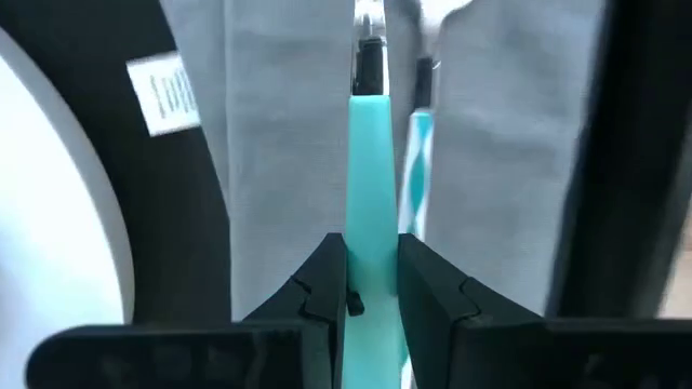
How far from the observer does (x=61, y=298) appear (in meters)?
0.150

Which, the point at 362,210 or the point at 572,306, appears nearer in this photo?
the point at 362,210

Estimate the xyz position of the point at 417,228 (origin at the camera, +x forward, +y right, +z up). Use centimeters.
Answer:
(13.2, 2.7, -1.3)

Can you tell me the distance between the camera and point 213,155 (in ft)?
0.448

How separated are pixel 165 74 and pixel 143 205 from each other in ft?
0.182

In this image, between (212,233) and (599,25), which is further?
(212,233)

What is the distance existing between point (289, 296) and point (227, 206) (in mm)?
83

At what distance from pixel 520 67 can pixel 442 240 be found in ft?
0.220

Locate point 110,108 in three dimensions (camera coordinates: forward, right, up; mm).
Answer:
(136, -91, 34)

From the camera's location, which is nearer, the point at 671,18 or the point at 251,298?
the point at 671,18

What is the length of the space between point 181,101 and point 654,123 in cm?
16.0

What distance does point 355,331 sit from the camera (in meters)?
0.098

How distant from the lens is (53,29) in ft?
0.421

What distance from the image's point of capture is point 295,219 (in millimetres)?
140

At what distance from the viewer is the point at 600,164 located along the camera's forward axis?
11.9 centimetres

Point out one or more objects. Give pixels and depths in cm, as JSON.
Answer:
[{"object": "teal-handled utensil", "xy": [416, 162], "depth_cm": 12.5}, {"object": "napkin", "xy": [282, 129], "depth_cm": 13.3}]

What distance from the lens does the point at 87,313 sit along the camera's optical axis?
0.149m

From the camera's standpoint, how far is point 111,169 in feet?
0.471
